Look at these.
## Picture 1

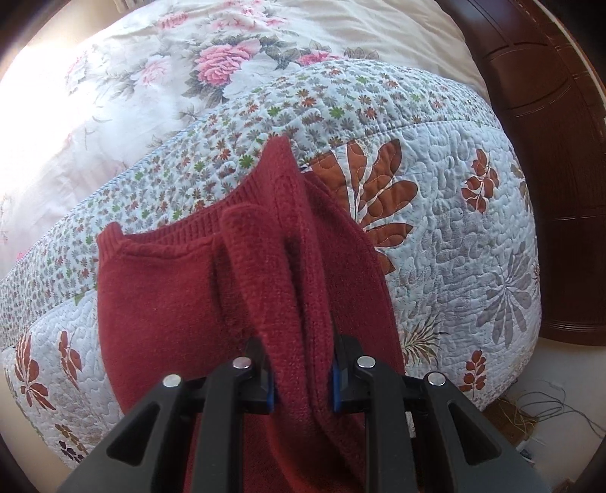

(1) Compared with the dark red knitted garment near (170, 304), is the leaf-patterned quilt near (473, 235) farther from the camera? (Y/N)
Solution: Y.
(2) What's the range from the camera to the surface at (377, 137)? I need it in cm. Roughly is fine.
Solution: Approximately 22cm.
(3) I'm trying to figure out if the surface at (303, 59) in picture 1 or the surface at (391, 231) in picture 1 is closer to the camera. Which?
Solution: The surface at (391, 231) in picture 1.
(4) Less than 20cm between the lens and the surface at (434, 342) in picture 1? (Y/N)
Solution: N.
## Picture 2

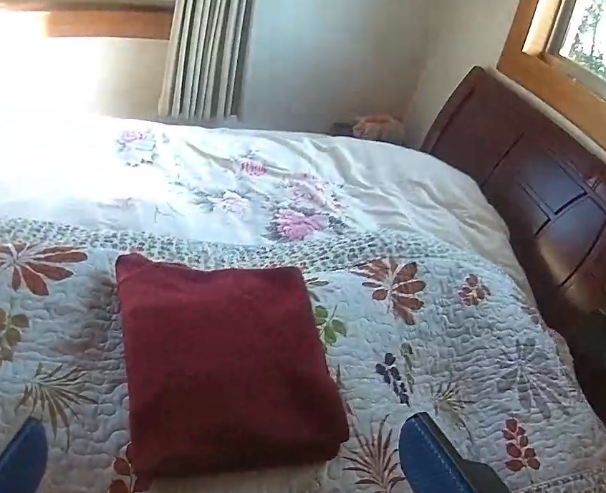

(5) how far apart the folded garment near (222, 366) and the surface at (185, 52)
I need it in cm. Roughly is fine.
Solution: Approximately 175cm.
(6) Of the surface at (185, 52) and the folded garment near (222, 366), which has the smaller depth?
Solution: The folded garment near (222, 366).
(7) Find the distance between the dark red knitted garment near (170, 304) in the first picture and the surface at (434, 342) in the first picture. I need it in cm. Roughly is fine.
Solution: Approximately 37cm.
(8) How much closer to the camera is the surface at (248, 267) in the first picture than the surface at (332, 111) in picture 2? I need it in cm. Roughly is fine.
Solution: 220cm.
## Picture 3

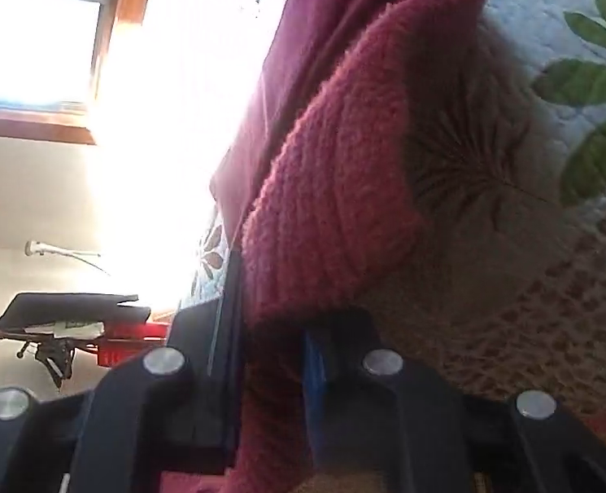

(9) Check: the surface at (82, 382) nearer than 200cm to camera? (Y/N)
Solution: N.
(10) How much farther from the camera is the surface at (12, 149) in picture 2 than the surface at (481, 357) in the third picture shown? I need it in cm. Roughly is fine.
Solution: 90cm.
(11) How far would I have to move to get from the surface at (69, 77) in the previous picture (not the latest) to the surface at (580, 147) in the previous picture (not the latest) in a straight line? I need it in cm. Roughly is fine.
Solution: Approximately 213cm.
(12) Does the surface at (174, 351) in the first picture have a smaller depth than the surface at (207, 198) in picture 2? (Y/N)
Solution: Y.
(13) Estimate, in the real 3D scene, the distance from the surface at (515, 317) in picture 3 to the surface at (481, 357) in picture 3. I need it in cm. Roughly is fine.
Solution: Approximately 4cm.
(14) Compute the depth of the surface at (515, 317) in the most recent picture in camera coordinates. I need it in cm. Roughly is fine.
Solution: Approximately 30cm.
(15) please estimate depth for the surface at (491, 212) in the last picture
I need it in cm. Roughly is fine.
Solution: Approximately 29cm.
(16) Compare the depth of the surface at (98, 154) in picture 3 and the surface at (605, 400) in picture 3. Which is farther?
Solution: The surface at (98, 154) in picture 3.
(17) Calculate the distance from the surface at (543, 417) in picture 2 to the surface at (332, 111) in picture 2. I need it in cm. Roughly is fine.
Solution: Approximately 194cm.
